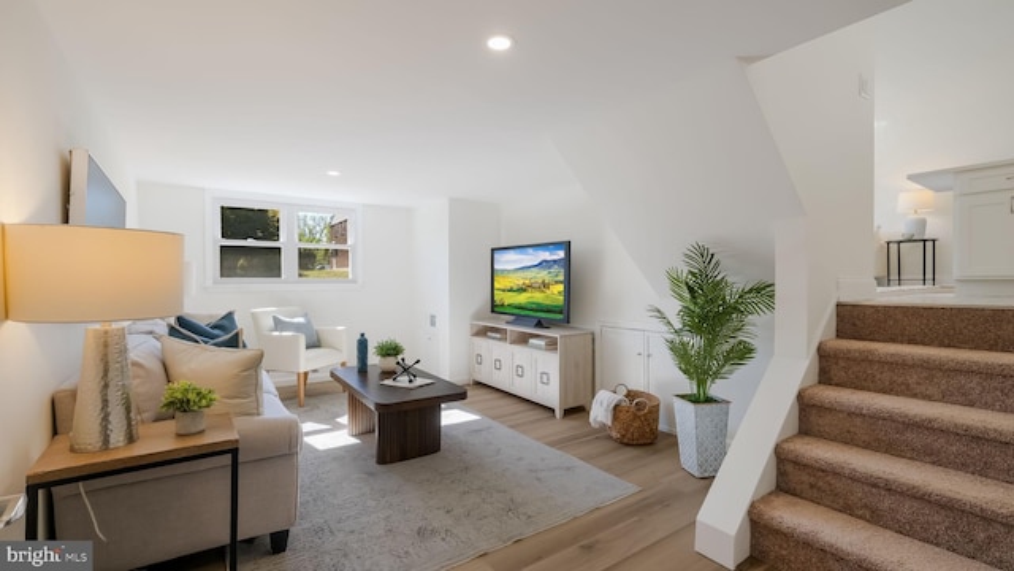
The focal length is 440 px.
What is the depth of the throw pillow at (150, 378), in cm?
182.5
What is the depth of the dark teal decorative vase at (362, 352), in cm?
361.3
